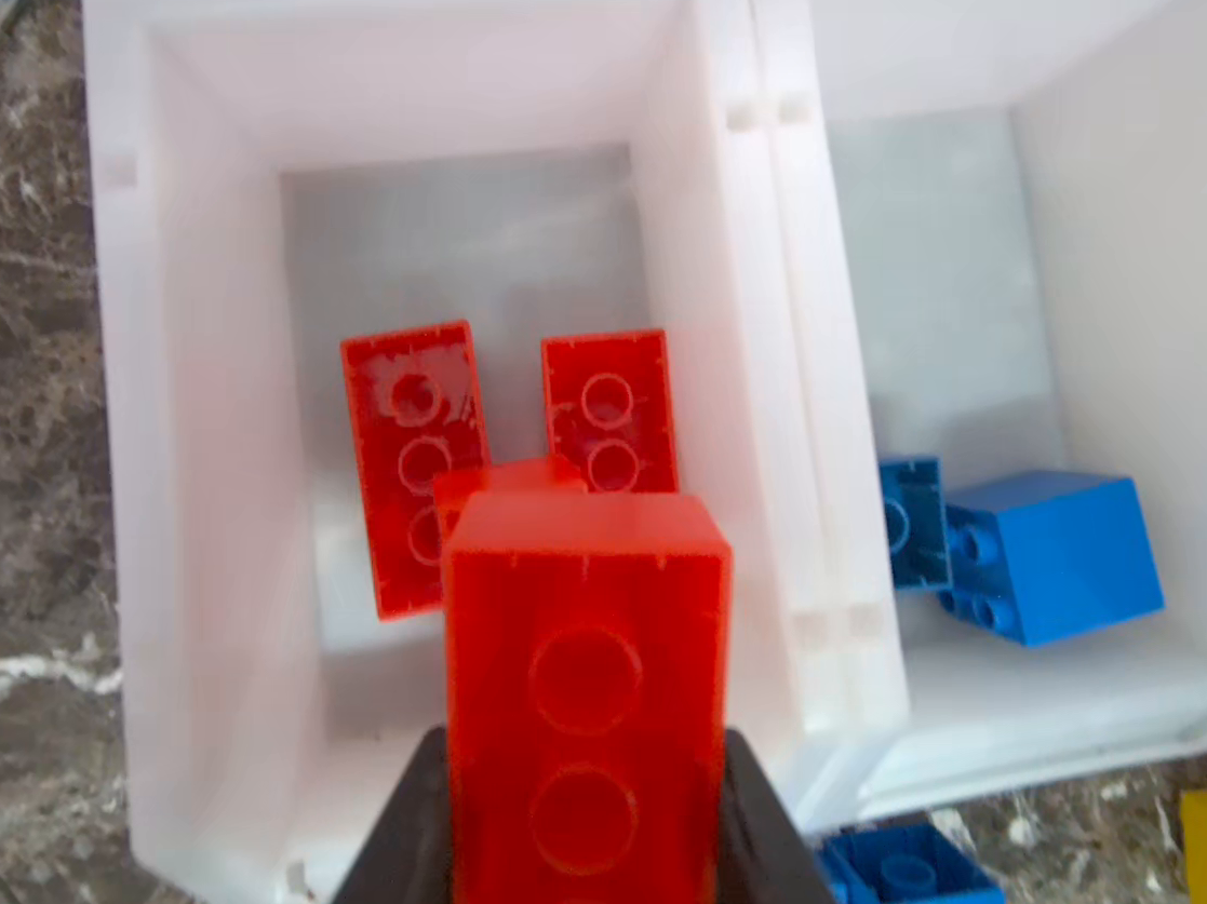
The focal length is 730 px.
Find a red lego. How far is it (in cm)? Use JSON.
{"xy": [588, 580], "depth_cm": 7.4}
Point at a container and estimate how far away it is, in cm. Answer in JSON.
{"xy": [423, 134], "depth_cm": 18.9}
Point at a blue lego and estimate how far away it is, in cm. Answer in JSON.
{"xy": [1056, 570], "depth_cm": 18.0}
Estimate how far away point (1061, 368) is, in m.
0.215
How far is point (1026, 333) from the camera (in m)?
0.218
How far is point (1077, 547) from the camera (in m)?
0.181
